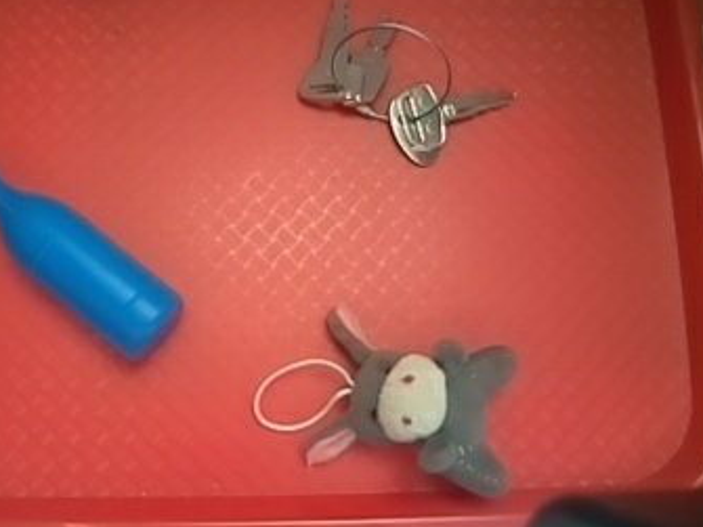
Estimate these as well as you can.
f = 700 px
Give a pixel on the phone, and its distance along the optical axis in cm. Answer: Can't see any phone.
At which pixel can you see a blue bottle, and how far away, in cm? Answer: (68, 261), 25.3 cm
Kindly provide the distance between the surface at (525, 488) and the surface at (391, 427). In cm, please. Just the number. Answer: 7.3
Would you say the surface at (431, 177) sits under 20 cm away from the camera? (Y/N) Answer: N.
